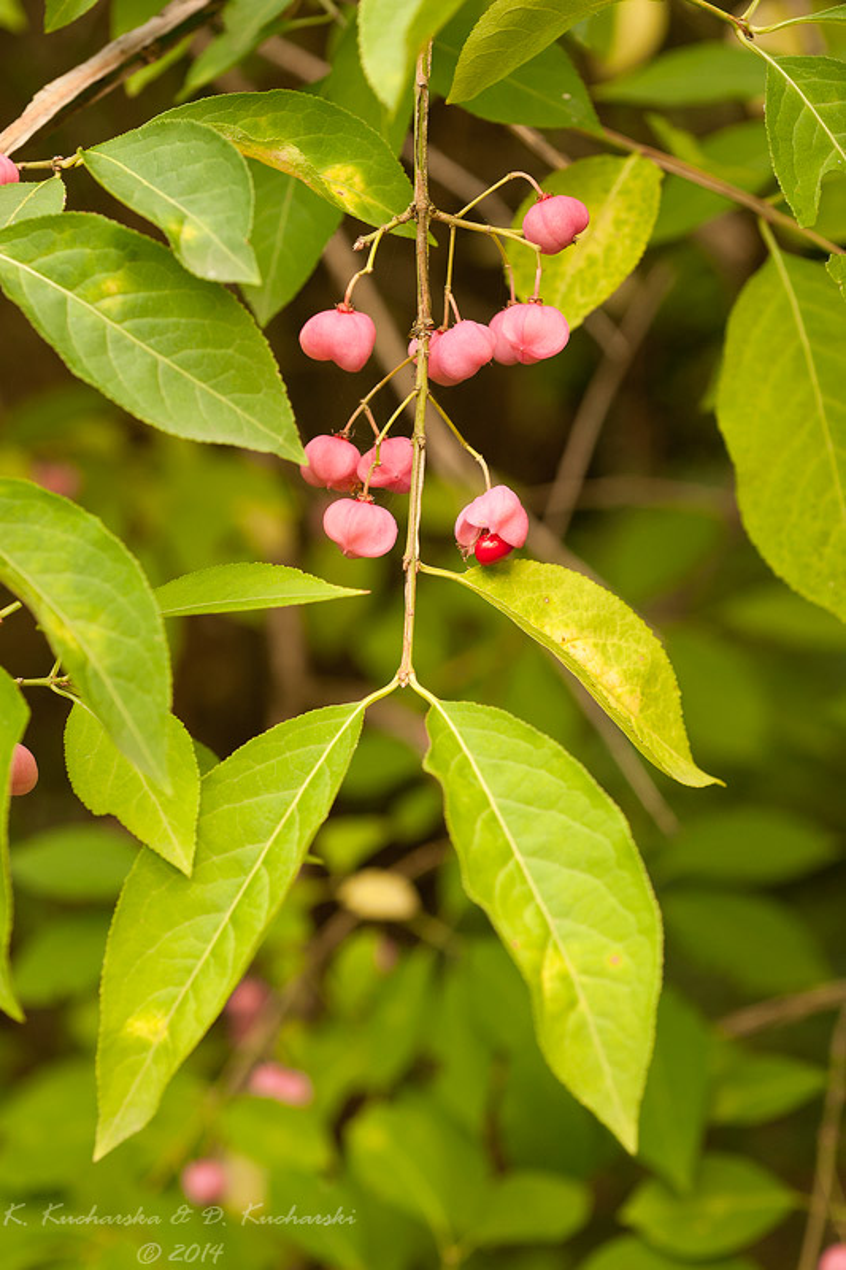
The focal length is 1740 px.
The cluster of pink fruit has a width of 5 cm.
In the comparison between the green leaf at (556, 899) and the pink fruit capsule at (529, 334), the closer to the camera is the green leaf.
At full length, the green leaf at (556, 899) measures close to 7 cm.
The depth at the cluster of pink fruit is 30 cm.
A ruler laid along the cluster of pink fruit would read about 7 cm.
